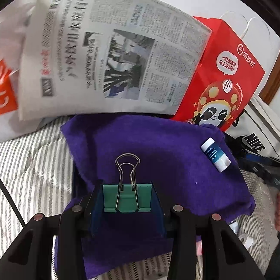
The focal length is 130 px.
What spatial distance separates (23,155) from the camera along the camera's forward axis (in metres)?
0.15

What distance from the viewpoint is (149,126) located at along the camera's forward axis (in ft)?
0.79

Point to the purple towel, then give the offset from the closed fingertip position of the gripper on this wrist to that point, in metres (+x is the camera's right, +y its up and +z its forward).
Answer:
[151, 151], offset (0.032, 0.025, 0.101)

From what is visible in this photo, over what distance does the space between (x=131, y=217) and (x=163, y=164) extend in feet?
0.34

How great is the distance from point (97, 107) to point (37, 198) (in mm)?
146

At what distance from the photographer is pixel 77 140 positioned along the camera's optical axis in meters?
0.16

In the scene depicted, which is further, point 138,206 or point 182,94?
point 182,94

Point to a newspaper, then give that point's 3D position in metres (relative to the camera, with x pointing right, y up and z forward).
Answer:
(107, 60), at (-0.041, 0.109, 0.152)

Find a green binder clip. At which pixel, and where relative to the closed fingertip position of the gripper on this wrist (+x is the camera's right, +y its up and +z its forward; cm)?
[128,197], offset (0.3, -0.6, -2.1)

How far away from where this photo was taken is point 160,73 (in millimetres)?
193

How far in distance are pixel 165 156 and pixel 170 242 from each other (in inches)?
5.63

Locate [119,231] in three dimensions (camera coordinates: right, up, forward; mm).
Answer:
(-22, -108, 128)

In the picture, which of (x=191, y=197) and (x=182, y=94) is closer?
(x=191, y=197)

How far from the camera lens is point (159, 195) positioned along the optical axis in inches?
3.64

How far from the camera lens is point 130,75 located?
0.18 m

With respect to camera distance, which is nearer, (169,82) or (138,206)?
(138,206)

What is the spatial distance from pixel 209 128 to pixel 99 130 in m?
0.26

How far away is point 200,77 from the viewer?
215 millimetres

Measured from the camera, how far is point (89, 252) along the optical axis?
0.10 metres

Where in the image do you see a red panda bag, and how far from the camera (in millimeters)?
[221, 90], 240 millimeters

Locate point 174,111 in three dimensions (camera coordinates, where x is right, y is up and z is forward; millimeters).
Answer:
(70, 58, 256)

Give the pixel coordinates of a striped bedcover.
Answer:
(11, 172)
